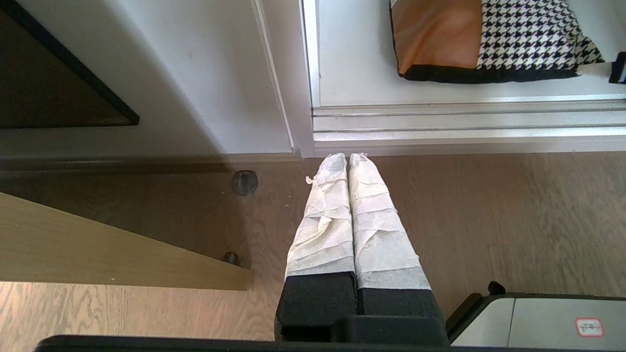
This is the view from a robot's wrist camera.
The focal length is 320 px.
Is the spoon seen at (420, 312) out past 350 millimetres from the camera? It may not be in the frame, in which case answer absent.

absent

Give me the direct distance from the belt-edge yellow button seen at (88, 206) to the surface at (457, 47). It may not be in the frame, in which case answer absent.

absent

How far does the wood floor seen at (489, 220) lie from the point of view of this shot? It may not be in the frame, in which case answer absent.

730 millimetres

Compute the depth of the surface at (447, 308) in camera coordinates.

672 millimetres

